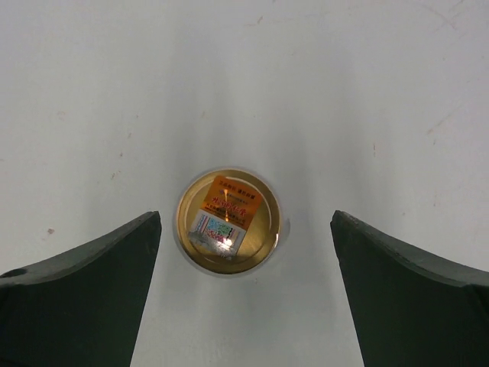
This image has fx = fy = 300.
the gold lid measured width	6.5 cm
